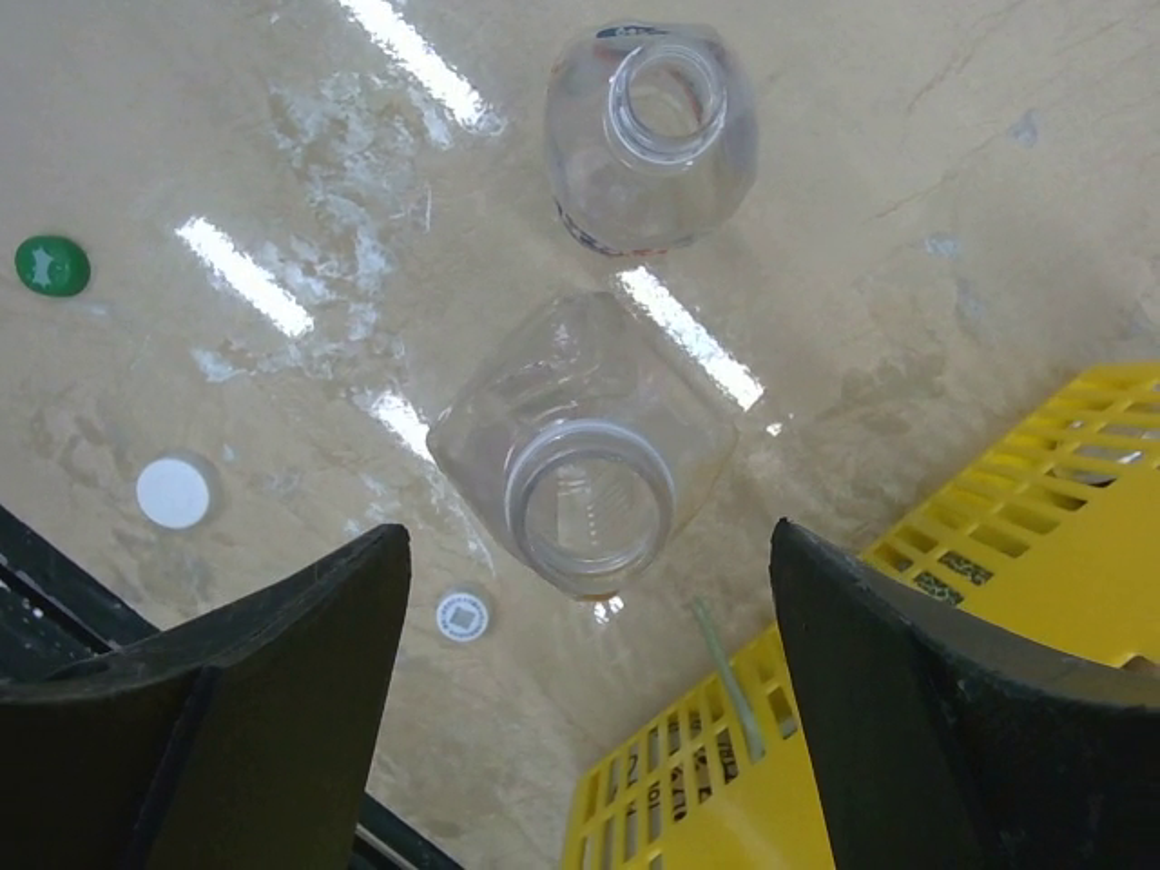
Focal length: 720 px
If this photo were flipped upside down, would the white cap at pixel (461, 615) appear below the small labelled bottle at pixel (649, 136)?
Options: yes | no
no
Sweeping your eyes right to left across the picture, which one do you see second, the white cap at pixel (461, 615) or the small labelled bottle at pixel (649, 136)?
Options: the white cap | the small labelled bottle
the white cap
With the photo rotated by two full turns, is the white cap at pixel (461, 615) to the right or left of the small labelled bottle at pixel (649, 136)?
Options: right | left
left
